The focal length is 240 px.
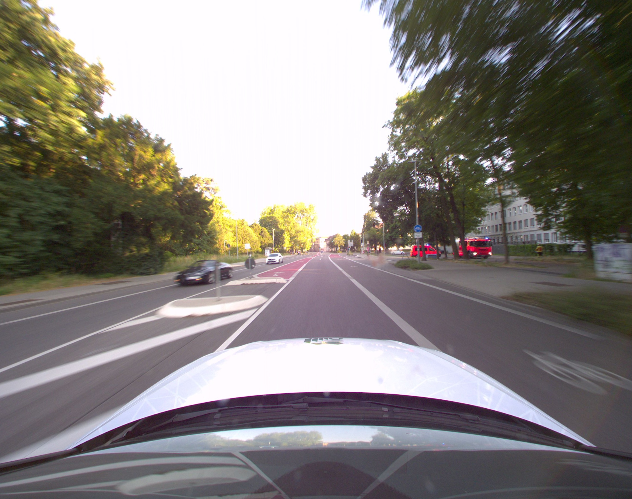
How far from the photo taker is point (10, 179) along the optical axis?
11484 mm

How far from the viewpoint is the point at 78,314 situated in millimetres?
6808

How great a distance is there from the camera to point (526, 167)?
5504mm

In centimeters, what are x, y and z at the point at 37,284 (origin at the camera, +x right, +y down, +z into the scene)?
(-1382, 178, 1156)

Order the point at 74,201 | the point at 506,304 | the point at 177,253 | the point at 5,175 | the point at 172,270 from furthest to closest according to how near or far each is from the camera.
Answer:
the point at 177,253 > the point at 172,270 > the point at 74,201 > the point at 5,175 > the point at 506,304

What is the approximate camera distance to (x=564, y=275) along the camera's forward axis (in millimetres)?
10963

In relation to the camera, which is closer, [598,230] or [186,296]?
[186,296]

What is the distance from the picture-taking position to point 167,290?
1116cm

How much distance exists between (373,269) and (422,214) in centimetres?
856

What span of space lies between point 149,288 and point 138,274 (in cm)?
705

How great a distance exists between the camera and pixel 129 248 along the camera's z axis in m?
16.3

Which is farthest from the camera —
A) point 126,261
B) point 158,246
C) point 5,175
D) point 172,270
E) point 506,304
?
point 172,270

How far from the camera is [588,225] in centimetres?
2209

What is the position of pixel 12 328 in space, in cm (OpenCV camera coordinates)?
(-736, 190, 566)

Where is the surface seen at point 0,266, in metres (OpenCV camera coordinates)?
(-14.20, 0.82, 10.50)

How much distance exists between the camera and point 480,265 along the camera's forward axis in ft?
57.5

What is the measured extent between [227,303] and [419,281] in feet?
29.3

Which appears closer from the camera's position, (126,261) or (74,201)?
(74,201)

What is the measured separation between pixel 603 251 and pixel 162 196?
22.4 meters

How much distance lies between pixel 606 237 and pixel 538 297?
83.3 feet

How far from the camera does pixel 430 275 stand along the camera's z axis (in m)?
14.3

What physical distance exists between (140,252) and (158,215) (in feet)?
15.0
